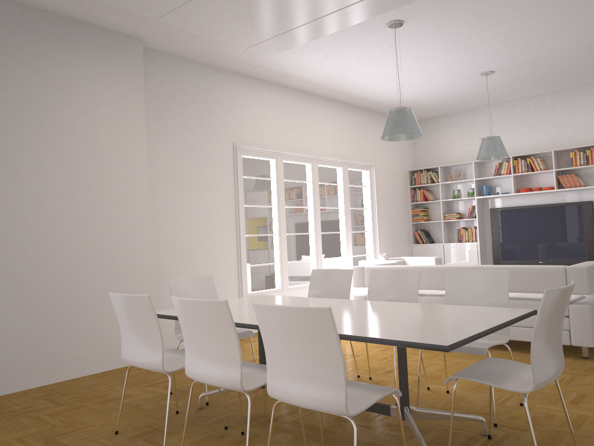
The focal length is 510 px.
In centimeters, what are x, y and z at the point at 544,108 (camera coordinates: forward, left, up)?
(885, -426, 178)

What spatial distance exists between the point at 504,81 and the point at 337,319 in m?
6.27

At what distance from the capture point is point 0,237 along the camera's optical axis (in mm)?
4475

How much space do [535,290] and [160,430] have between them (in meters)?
3.61

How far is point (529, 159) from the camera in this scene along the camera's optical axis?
8713mm

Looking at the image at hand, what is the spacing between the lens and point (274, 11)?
476 centimetres

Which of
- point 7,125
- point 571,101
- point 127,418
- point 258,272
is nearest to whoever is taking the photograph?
point 127,418

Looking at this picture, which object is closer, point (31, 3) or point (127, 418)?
point (127, 418)

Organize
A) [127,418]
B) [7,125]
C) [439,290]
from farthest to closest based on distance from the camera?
[439,290] > [7,125] > [127,418]

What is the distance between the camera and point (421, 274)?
5.75 meters

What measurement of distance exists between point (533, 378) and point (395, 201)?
7.52 metres

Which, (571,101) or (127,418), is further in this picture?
(571,101)

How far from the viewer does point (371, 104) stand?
352 inches

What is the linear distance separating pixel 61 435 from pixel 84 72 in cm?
342

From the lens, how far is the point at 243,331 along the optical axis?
424 centimetres

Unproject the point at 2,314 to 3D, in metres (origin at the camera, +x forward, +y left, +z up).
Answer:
(4.44, 2.54, -0.88)

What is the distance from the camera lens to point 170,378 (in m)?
3.10

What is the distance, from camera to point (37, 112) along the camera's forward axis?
479cm

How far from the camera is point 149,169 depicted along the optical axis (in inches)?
230

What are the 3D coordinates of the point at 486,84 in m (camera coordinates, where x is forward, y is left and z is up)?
(8.07, -2.98, 2.00)

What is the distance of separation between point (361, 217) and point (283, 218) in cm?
203

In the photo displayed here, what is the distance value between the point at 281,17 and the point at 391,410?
3609 mm

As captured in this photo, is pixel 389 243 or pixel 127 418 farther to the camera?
pixel 389 243
